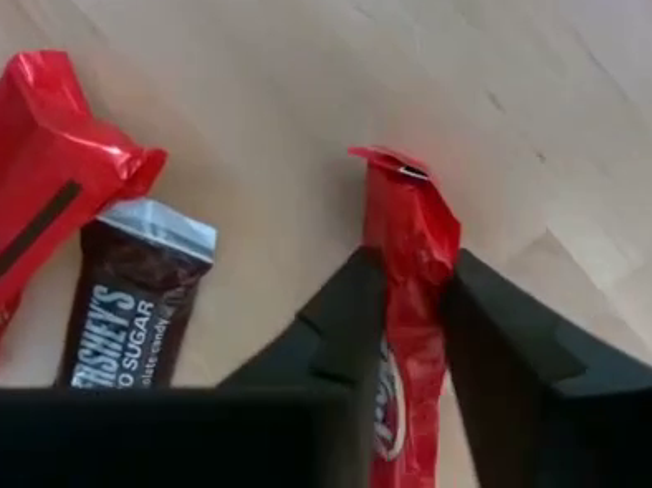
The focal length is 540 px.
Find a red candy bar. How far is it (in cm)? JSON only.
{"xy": [407, 265], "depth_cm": 9.7}
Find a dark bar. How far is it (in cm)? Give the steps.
Position in the image: (136, 313)
Edge pixels: (76, 288), (191, 309)
Size in the image = √((191 - 76)² + (309 - 288)²) = 117 px
True size ≈ 2.5 cm
Distance from the camera = focal length · true size / size in the image = 540 · 2.5 / 117 = 11.5 cm
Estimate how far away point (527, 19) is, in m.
0.105
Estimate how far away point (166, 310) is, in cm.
12.1
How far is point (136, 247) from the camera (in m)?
0.112
